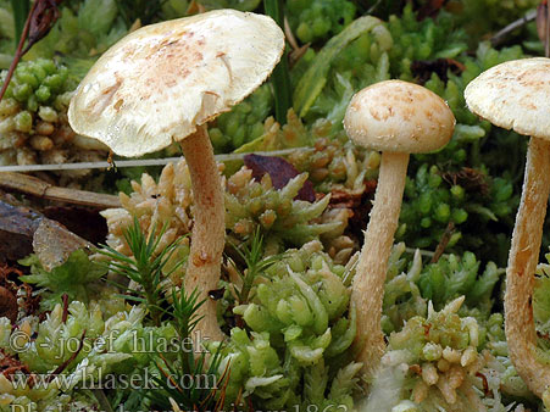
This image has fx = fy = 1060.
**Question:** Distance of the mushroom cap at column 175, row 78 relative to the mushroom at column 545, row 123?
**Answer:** 6.0 centimetres.

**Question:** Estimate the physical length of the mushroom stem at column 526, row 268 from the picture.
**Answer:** 4.6 centimetres.

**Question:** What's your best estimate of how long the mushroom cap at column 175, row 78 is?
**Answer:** 3.7 centimetres.

